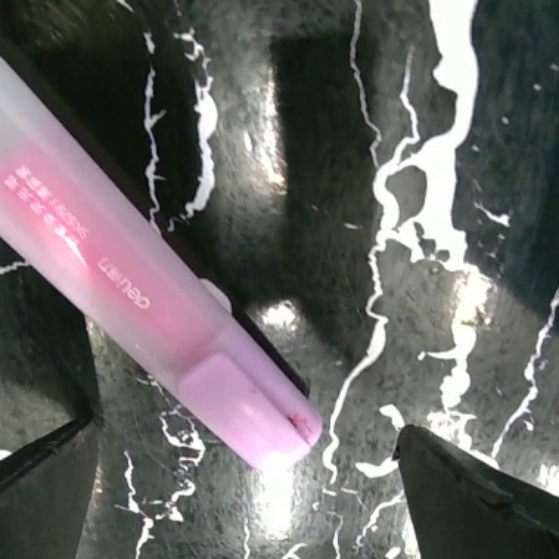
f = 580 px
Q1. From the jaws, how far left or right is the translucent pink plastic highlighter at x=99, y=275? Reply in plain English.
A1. The left/right gap between the gripper fingers and the translucent pink plastic highlighter at x=99, y=275 measures 1 inch to the left.

